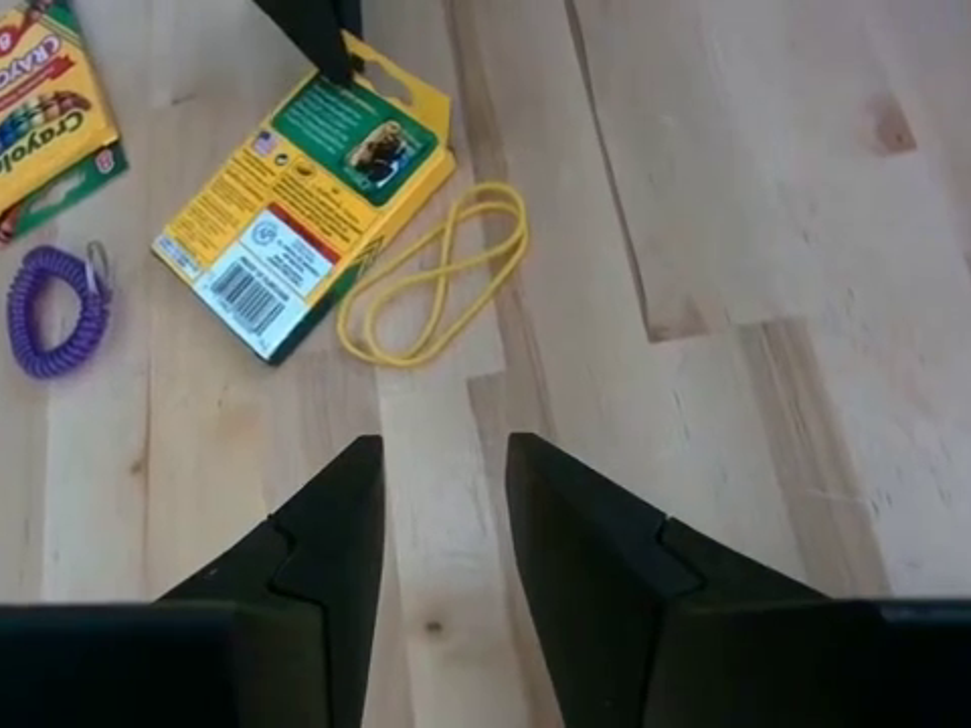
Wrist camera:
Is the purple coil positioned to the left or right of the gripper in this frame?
left

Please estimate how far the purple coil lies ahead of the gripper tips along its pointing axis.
~16.0 centimetres

